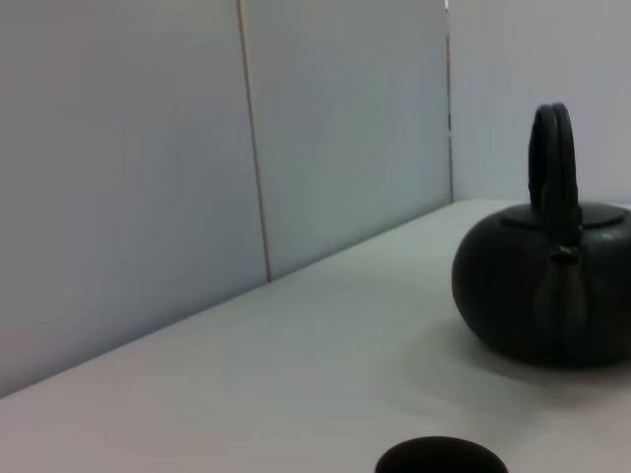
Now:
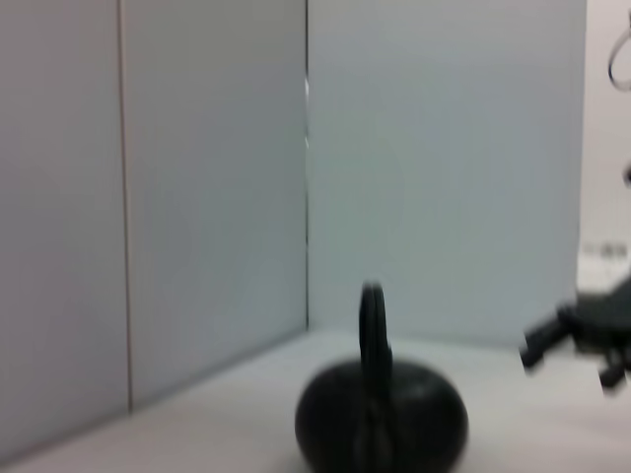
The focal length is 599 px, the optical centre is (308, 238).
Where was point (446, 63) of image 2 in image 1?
out of view
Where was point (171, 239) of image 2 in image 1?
[296, 94]
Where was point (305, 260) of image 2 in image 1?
[447, 121]
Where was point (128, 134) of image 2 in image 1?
out of view
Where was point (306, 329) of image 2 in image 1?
[450, 200]
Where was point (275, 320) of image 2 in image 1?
[416, 189]
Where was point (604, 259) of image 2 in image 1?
out of view
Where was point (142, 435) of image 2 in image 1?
[282, 299]
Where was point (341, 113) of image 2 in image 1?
out of view
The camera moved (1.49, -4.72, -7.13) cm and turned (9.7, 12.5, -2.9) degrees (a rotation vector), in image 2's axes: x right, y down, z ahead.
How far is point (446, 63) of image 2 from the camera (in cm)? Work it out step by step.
Match in image 1: out of view, so can't triangulate
Depth ≈ 85.1 cm
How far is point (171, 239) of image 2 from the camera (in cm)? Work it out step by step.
Match in image 1: (296, 94)
Lens distortion: small
Without the rotation = (296, 94) rotated by (-9.7, -12.5, 2.9) degrees = (169, 192)
Parallax in y = 192 − 239 = -47 px
Pixels from centre = 192 − 238 = -46 px
Depth = (focal length × move down − pixels from centre × move ahead) ÷ parallax = (599 × (-4.72) − (-46) × (-7.13)) ÷ (-47) = (-2827.28 − 327.98) ÷ (-47) = -3155.26 ÷ (-47) = 67.1 cm
